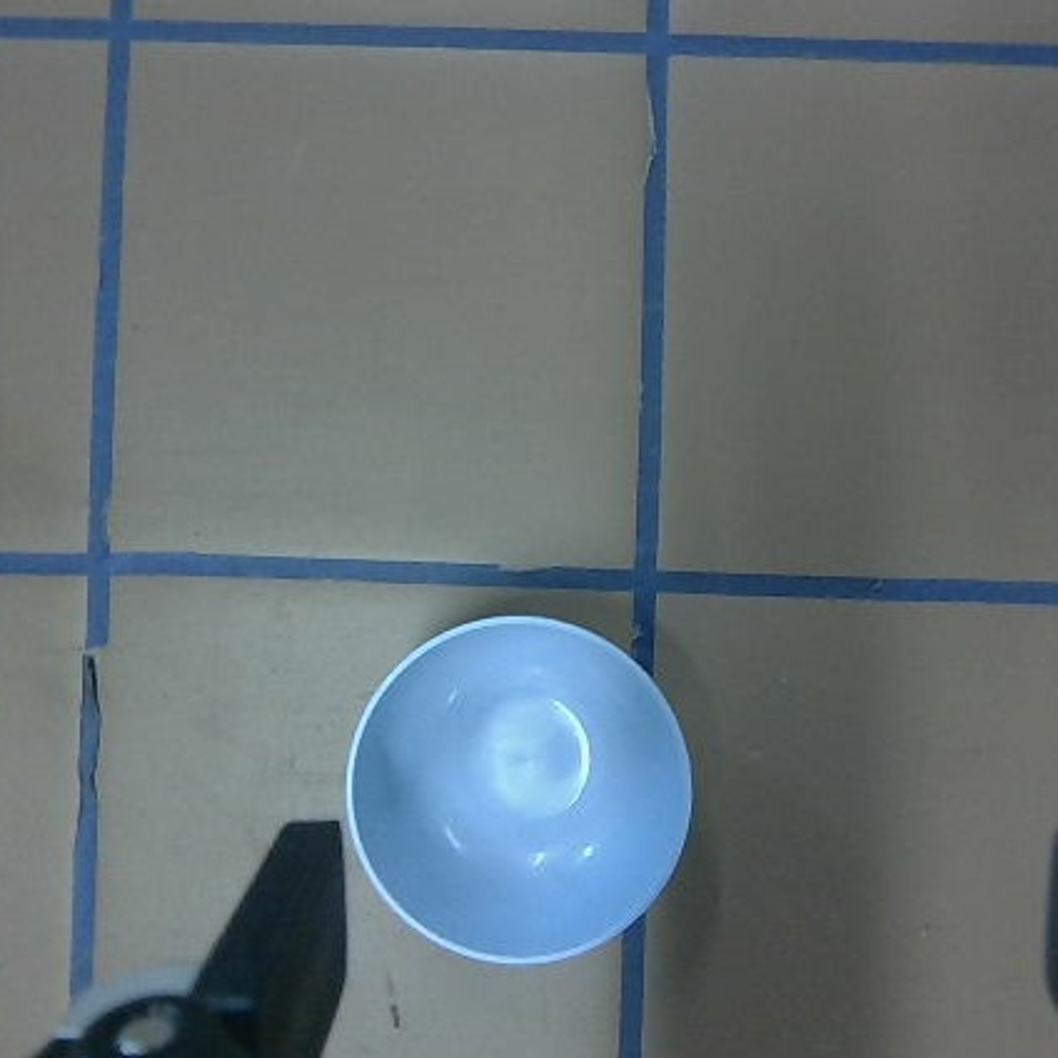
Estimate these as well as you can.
The blue bowl at <520, 794> is at a depth of 509 mm.
The breadth of the blue bowl at <520, 794> is about 140 mm.
